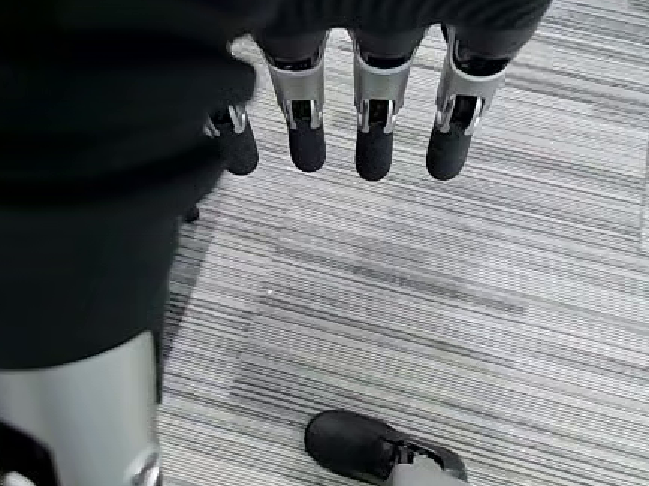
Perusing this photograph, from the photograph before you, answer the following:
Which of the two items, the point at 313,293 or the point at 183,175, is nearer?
the point at 183,175

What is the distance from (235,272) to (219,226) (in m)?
0.07

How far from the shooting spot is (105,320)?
6.6 cm

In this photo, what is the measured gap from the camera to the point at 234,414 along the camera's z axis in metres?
0.55

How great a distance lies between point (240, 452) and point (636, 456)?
0.45 meters

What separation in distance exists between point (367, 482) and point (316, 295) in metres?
0.22

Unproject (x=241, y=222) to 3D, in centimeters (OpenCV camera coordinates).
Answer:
(-10.9, -2.6, 62.8)

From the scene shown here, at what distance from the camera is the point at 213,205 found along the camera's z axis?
638mm

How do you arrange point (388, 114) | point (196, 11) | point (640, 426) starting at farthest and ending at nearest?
point (640, 426)
point (388, 114)
point (196, 11)

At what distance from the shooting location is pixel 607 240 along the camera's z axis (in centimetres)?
59.1

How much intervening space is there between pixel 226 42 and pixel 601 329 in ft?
2.01

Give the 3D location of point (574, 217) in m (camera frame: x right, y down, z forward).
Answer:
(0.323, -0.032, 0.604)

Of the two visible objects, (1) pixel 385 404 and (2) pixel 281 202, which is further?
(2) pixel 281 202

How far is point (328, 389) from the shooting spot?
1.794 ft

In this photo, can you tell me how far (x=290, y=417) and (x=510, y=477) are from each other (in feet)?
0.84

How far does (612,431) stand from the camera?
1.688ft

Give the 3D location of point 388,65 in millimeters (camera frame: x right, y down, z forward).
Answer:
(19, -52, 144)

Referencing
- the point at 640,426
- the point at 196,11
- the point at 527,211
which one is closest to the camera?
the point at 196,11

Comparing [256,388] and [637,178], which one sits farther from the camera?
[637,178]

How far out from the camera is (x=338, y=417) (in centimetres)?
52.2

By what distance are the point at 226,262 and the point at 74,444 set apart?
1.780 ft

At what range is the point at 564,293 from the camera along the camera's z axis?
57.0cm

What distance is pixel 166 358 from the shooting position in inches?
22.61
